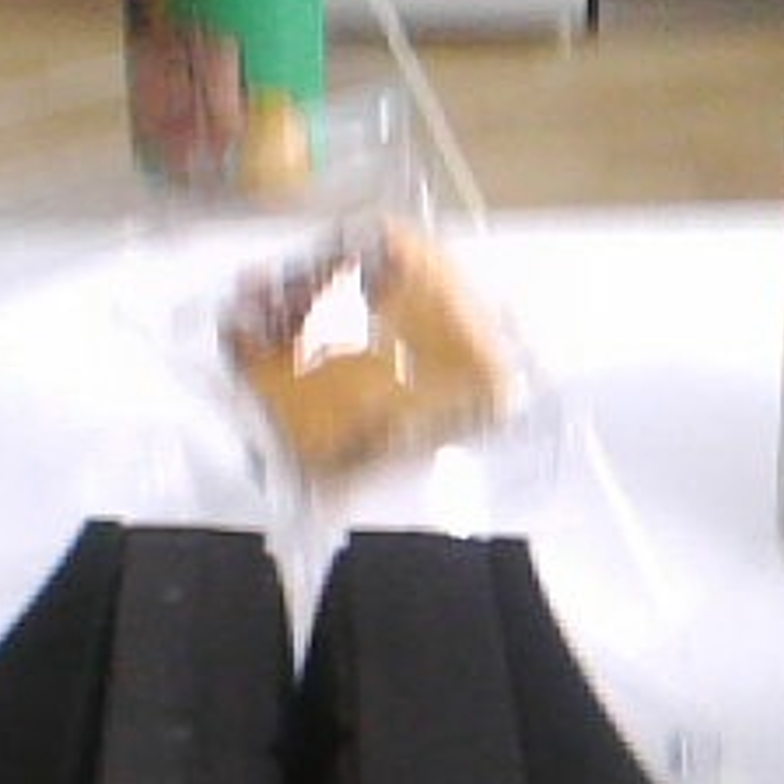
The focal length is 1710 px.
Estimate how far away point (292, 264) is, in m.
0.549
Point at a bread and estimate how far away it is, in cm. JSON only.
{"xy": [369, 358], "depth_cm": 53.2}
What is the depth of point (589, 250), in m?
0.955
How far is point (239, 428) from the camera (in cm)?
53.3
